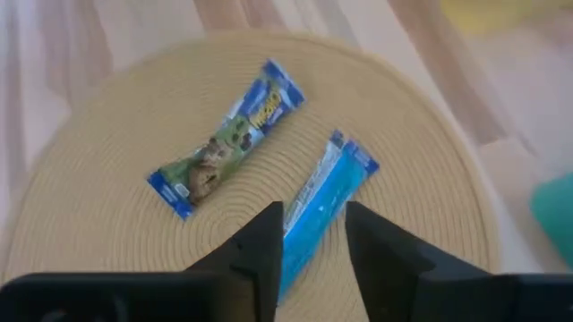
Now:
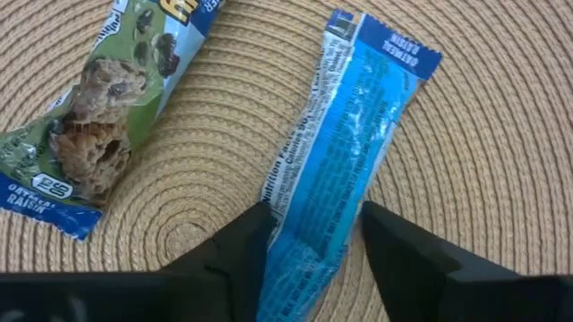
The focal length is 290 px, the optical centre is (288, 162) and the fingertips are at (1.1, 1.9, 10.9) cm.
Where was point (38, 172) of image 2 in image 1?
[179, 182]
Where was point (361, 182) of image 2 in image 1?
[333, 218]
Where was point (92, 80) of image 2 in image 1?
[212, 147]
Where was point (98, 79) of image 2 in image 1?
[214, 146]
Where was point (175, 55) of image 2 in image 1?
[250, 142]
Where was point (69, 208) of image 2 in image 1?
[183, 202]
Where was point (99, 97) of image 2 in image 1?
[214, 154]
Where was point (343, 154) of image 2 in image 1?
[328, 203]
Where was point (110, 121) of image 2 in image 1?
[216, 166]
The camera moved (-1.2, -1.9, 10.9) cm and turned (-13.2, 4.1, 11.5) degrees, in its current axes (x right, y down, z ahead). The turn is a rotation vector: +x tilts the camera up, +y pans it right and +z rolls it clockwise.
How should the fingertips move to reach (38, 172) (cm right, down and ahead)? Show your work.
In image 1: (179, 182)
Lens distortion: small
Without the rotation = (179, 182) rotated by (13.2, -4.1, -11.5) degrees = (154, 139)
Shift in x = 154 - 38 = 116 px
Pixels from centre = 154 - 288 = -134 px
Depth = (focal length × move right - pixels from centre × move ahead) / shift = (290 × (-1.2) - (-134) × 10.9) / 116 = (-348 - (-1460.6)) / 116 = 1112.6 / 116 = 9.6 cm
Right of the camera ≈ -8.4 cm
Down from the camera ≈ 0.3 cm
Offset = (right, down, depth) - fingertips = (-8.4, 0.3, 9.6) - (1.1, 1.9, 10.9) = (-9.5, -1.6, -1.3) cm
Between the fingers? no
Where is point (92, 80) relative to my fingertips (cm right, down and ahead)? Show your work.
In image 1: (212, 147)
Lens distortion: small
Without the rotation = (212, 147) rotated by (13.2, -4.1, -11.5) degrees = (178, 96)
Shift in x = 178 - 92 = 86 px
Pixels from centre = 178 - 288 = -110 px
Depth = (focal length × move right - pixels from centre × move ahead) / shift = (290 × (-1.2) - (-110) × 10.9) / 86 = (-348 - (-1199)) / 86 = 851 / 86 = 9.9 cm
Right of the camera = (x - centre x) × depth / focal length = (92 - 288) × 9.9 / 290 = -6.7 cm
Down from the camera = (y - centre y) × depth / focal length = (80 - 162) × 9.9 / 290 = -2.8 cm
Offset = (right, down, depth) - fingertips = (-6.7, -2.8, 9.9) - (1.1, 1.9, 10.9) = (-7.8, -4.7, -1.0) cm
Between the fingers? no
